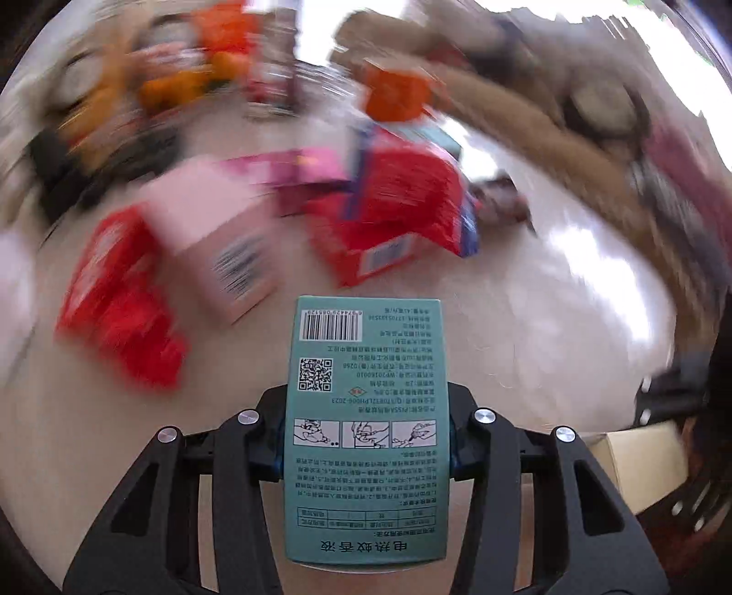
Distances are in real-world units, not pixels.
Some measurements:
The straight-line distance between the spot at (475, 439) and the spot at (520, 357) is 0.103 m.
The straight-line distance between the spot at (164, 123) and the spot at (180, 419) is 0.383 m.
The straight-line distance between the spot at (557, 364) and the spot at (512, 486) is 0.135 m.
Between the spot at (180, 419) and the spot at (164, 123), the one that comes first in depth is the spot at (180, 419).
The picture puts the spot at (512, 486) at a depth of 0.046 m.
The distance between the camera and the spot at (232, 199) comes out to 0.107 m.
